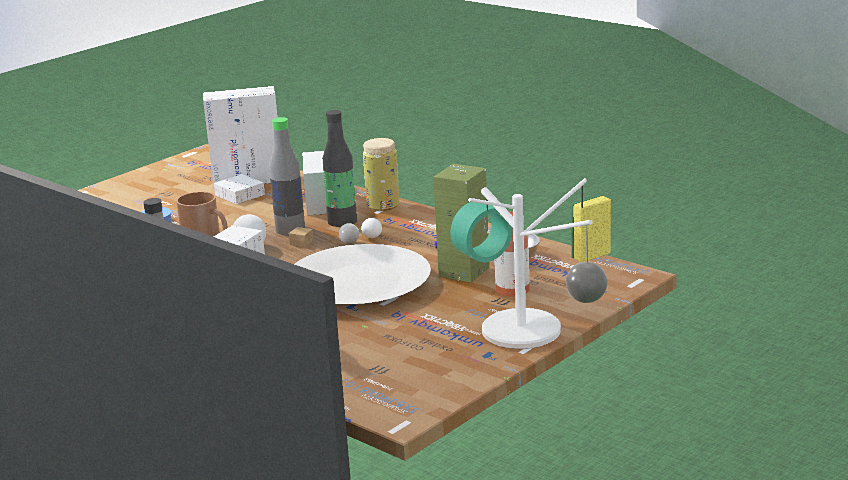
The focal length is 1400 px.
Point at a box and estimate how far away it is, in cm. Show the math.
Location: (240, 132)
Opposite edges: (238, 90), (246, 175)
Apparent size = sqrt((246 - 238)^2 + (175 - 90)^2) = 85 px
Actual size ≈ 18.6 cm
Distance from the camera = focal length * actual size / apparent size = 1400 * 18.6 / 85 = 306.4 cm
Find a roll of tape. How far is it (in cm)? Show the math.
Location: (466, 226)
Opposite edges: (458, 211), (501, 254)
Apparent size = sqrt((501 - 458)^2 + (254 - 211)^2) = 61 px
Actual size ≈ 10.7 cm
Distance from the camera = focal length * actual size / apparent size = 1400 * 10.7 / 61 = 245.6 cm
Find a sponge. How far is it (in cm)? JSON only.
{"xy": [596, 230], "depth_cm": 235.4}
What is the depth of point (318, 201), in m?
2.856
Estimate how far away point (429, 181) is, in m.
5.430
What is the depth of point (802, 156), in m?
5.469
